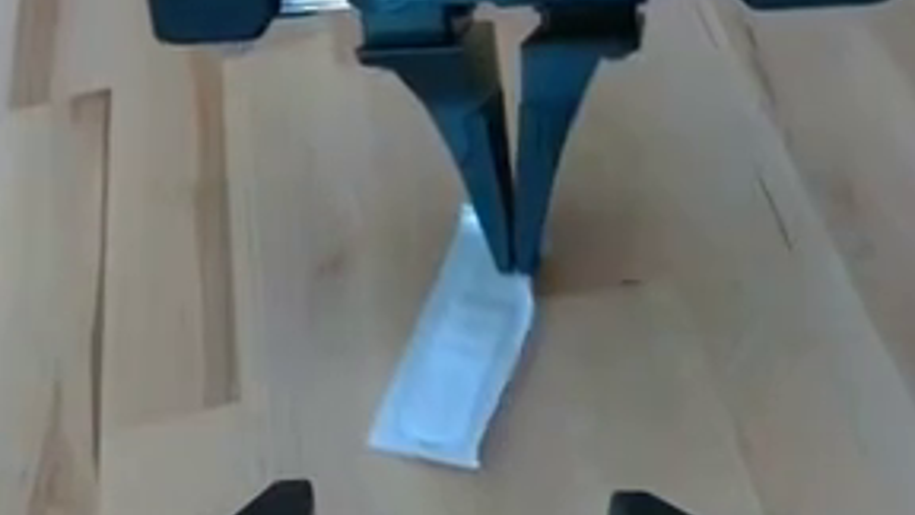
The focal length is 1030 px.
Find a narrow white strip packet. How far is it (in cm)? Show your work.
Position in the image: (471, 332)
Opposite edges: (417, 327), (515, 364)
Apparent size = sqrt((515 - 417)^2 + (364 - 327)^2) = 105 px
Real size: about 3.1 cm
Depth = focal length * real size / apparent size = 1030 * 3.1 / 105 = 30.4 cm
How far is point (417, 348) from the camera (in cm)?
30.1
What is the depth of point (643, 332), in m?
0.290
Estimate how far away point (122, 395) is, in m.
0.311
